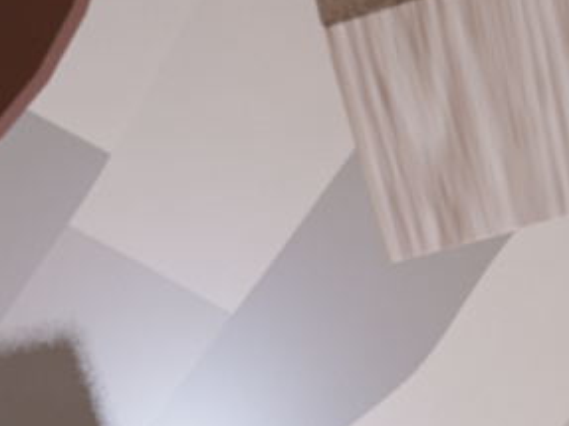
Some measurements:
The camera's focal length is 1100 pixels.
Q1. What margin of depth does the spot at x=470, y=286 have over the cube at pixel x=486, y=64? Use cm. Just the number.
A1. 9.5

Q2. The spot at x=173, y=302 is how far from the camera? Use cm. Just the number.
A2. 32.6

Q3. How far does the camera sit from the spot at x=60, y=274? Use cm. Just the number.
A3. 32.0

